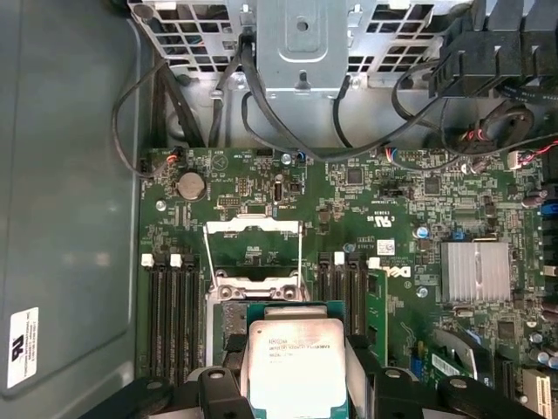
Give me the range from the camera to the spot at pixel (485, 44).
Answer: 18.9 centimetres
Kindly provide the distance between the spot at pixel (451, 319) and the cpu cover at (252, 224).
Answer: 16.2 centimetres
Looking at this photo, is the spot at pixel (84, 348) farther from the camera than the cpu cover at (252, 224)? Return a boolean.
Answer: False
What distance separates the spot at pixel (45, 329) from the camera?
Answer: 16.2 centimetres
